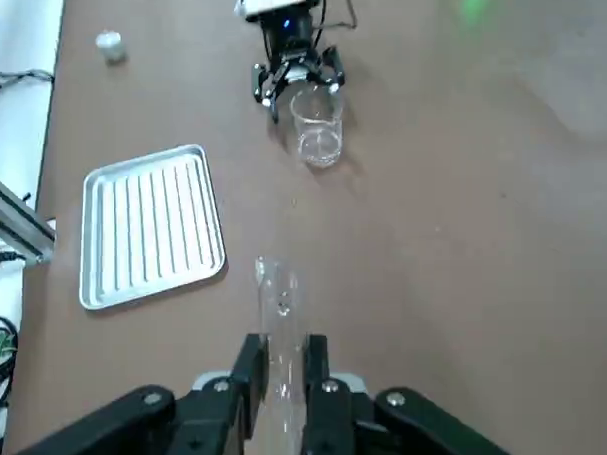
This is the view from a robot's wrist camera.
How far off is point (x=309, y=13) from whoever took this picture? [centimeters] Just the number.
59.2

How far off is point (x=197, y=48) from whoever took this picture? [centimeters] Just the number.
82.9

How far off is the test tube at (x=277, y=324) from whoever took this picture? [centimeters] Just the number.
14.3

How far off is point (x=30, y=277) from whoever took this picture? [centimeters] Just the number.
54.6

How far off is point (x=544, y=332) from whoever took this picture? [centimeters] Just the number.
44.9

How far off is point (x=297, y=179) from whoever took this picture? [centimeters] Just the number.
60.7

